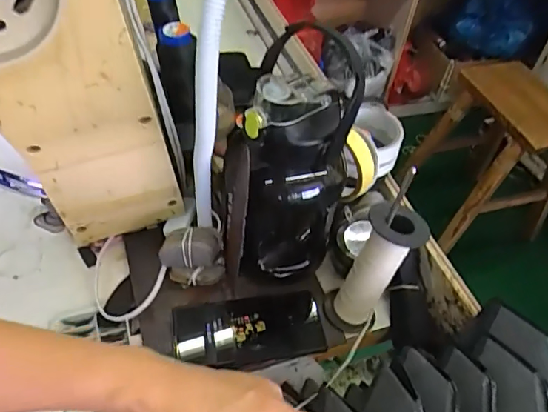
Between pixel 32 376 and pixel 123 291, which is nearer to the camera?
pixel 32 376

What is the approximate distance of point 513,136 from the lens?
4.375 feet

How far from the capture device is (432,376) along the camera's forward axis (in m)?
0.431

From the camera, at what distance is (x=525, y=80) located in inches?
58.13

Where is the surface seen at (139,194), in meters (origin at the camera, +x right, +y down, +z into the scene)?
(-0.148, -0.013, 0.539)

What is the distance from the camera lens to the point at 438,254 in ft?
1.773

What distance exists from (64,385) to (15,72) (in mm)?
234

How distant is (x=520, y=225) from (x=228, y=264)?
159.8cm

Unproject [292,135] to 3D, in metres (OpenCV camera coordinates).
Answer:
(0.016, -0.061, 0.419)

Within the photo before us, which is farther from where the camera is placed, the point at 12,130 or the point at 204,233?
the point at 204,233

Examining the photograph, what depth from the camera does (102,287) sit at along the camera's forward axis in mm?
548

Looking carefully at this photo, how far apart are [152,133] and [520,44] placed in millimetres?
1997

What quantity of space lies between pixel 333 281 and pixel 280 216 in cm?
10.6

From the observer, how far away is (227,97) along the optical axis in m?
0.561

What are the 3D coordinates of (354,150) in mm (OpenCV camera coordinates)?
(85, -59, 514)

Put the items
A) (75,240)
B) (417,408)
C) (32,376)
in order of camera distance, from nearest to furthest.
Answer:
(32,376)
(417,408)
(75,240)

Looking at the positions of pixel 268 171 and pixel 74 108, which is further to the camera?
pixel 268 171

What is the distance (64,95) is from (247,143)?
15.5 cm

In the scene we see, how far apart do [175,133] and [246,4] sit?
0.546m

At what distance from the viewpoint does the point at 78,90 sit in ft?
1.302

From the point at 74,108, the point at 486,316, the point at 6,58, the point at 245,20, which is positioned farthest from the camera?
the point at 245,20

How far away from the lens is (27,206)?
61.6 cm

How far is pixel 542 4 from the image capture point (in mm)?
1919
